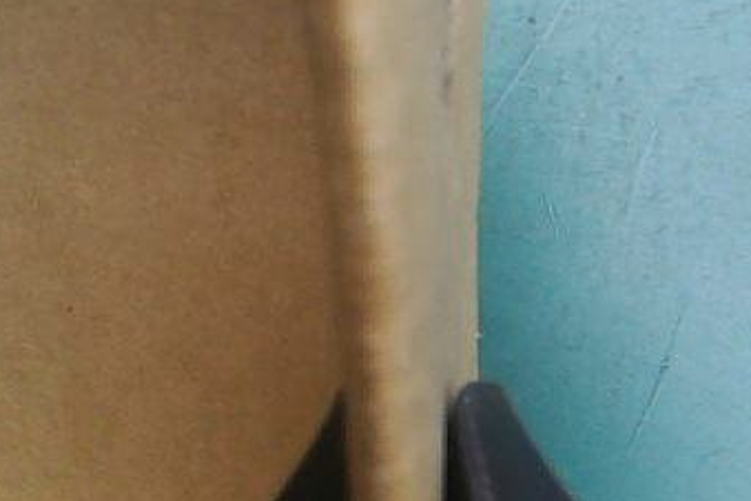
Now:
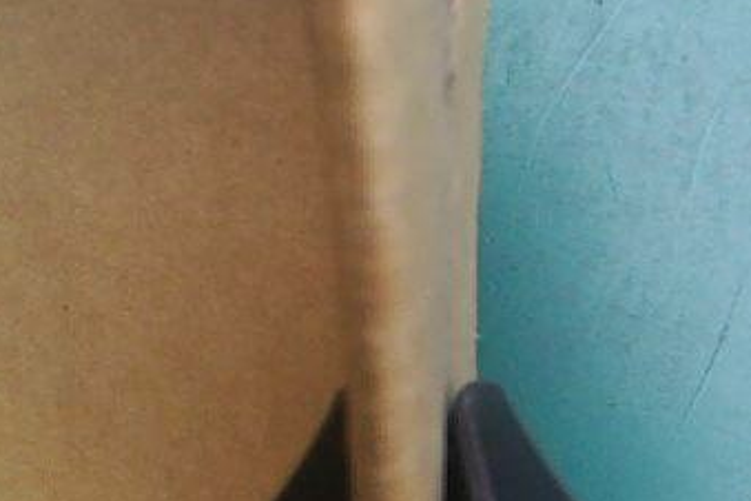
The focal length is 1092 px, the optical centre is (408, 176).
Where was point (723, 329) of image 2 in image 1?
[665, 359]
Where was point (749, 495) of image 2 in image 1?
out of view
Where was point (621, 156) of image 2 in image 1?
[557, 180]
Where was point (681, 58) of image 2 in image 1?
[617, 78]
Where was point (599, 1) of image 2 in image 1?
[532, 19]
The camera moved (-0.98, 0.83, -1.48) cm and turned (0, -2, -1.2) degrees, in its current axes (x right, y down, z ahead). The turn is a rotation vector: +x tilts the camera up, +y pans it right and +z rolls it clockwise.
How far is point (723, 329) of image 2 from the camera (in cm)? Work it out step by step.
Same point in image 1: (665, 359)
Lens distortion: small
Without the rotation = (665, 359) rotated by (0, 2, 1.2) degrees = (702, 366)
Shift in y = 366 − 329 = 37 px
Pixels from centre = 366 − 176 = 190 px
Depth = (focal length × move down − pixels from centre × move ahead) / shift = (1092 × 0.83 − 190 × (-1.48)) / 37 = (906.36 − (-281.2)) / 37 = 1187.56 / 37 = 32.1 cm
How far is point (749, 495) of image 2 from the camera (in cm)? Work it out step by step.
Same point in image 1: out of view, so can't triangulate
Depth ≈ 30.7 cm
